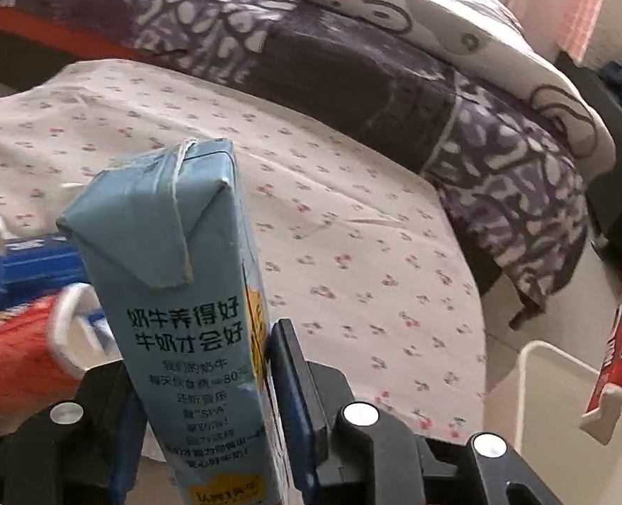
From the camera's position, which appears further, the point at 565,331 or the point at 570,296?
the point at 570,296

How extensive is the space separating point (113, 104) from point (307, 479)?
45.5 centimetres

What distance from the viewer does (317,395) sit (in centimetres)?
9.1

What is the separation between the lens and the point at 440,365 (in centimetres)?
33.4

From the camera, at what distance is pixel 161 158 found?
0.080 metres

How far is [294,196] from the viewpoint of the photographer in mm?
407

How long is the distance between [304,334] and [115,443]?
9.70 inches

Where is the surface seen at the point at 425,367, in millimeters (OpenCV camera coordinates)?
(93, 90, 329)

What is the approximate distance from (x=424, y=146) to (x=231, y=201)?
522 mm

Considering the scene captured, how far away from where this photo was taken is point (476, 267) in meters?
0.681

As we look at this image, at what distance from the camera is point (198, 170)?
7.3 cm

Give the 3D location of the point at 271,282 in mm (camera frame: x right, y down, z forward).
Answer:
(-30, 24, 338)

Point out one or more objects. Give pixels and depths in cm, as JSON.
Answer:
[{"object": "upright carton", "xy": [196, 329], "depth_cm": 7.8}]

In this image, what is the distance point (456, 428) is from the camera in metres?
0.295

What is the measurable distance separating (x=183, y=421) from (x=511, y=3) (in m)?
2.555

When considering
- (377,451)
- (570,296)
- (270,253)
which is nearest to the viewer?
(377,451)

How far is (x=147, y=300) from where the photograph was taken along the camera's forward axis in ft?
0.242

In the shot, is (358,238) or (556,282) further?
(556,282)
